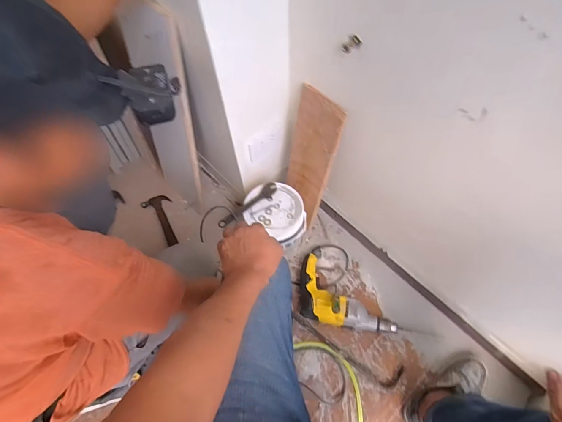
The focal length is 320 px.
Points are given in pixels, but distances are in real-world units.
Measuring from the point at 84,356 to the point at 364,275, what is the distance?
75.6 cm

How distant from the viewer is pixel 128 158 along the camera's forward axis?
121.2cm

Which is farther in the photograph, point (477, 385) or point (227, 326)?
point (477, 385)

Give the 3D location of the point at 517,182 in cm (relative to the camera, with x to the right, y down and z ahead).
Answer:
(50.0, -6.0, 66.8)

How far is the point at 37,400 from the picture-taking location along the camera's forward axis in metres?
0.576

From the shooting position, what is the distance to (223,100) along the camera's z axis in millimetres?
712

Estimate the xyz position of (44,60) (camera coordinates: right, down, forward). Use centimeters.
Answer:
(-22.7, -14.5, 31.7)

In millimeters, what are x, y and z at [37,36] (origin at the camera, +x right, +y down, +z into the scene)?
(-228, -164, 310)

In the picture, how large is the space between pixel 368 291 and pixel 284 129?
56.3 centimetres

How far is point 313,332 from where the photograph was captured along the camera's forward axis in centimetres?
92.4

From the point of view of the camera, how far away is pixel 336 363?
0.920 m

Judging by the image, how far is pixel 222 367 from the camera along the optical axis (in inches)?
13.45

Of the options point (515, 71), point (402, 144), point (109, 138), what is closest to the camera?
point (515, 71)

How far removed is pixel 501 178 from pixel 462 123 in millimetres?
148

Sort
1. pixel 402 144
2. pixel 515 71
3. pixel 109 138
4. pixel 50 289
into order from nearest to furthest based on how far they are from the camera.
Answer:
1. pixel 50 289
2. pixel 515 71
3. pixel 402 144
4. pixel 109 138

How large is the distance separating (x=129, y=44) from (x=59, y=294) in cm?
61.3

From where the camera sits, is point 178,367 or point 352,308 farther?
point 352,308

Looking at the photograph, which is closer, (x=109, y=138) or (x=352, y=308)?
(x=352, y=308)

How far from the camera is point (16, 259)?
386 mm

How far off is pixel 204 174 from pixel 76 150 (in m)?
0.807

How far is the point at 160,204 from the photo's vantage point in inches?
45.20

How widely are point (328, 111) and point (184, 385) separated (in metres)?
0.640

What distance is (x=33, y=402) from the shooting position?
571 mm
